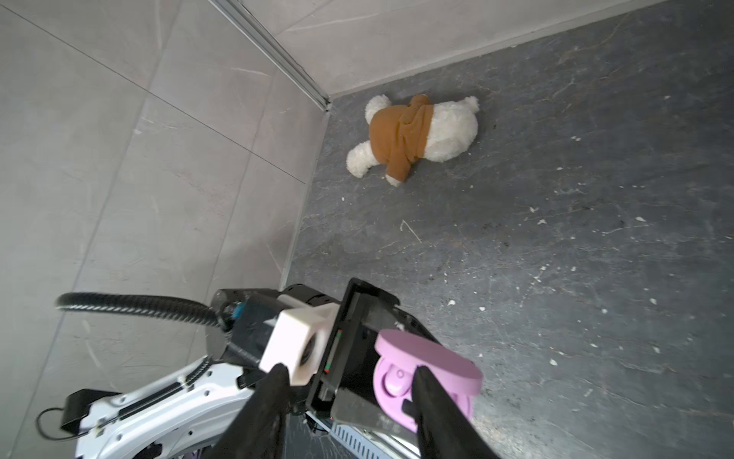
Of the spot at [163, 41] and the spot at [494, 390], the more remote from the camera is the spot at [163, 41].
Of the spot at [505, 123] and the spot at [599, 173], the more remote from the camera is the spot at [505, 123].
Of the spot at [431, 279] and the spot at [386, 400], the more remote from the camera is the spot at [431, 279].
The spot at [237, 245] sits 739 millimeters from the camera.
